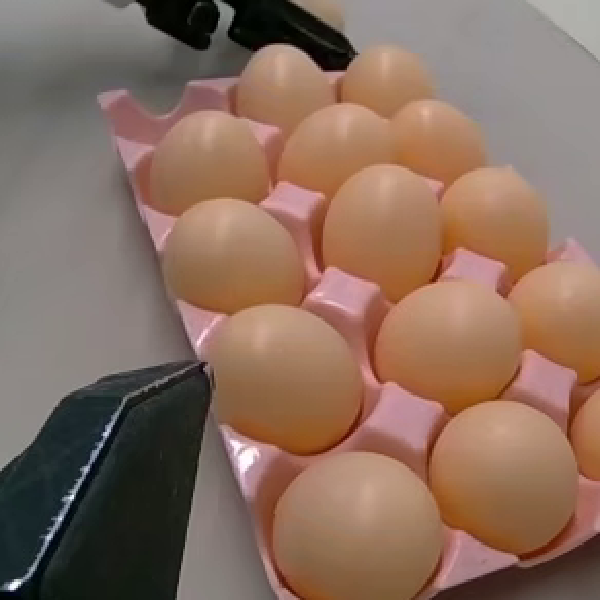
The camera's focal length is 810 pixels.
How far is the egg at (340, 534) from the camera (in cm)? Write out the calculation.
True size ≈ 4.2 cm
Opposite edges: (272, 534), (442, 534)
Size in pixels = 442 − 272 = 170 px
Distance from the camera = focal length × true size ÷ size in pixels = 810 × 4.2 ÷ 170 = 20.0 cm
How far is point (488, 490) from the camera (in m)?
0.203
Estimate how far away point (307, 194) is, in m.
0.277
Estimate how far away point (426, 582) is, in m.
0.196
